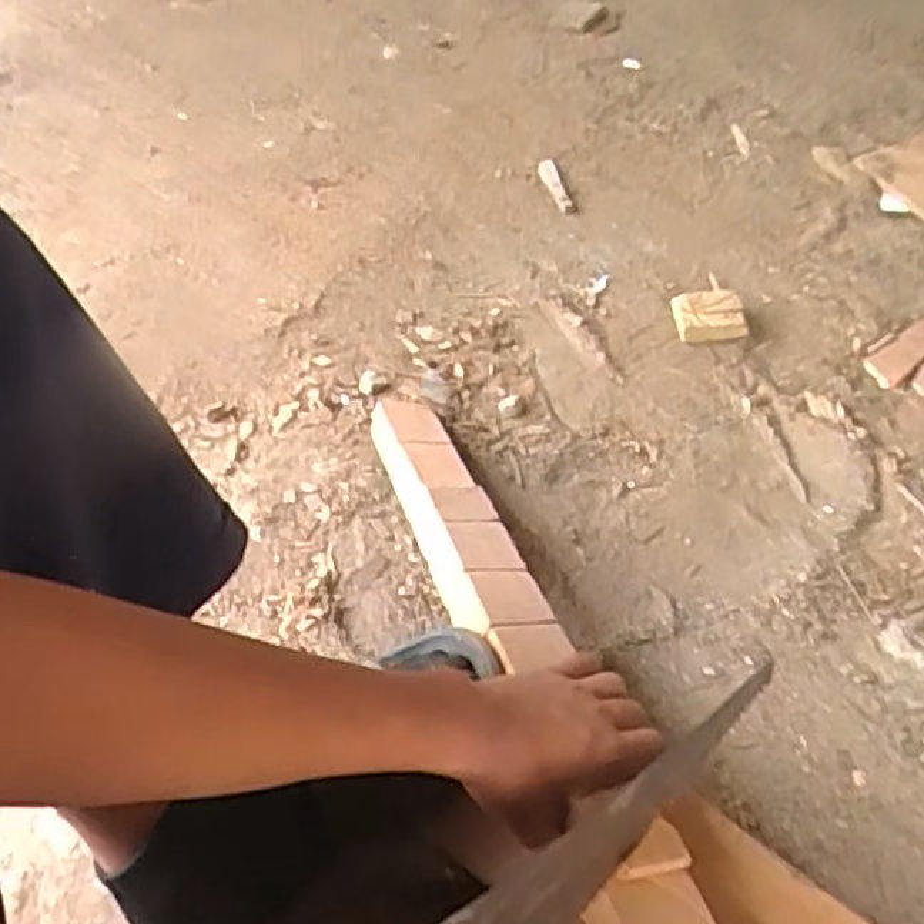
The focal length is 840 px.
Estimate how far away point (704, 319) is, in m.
0.827
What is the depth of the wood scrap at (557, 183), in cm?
100.3
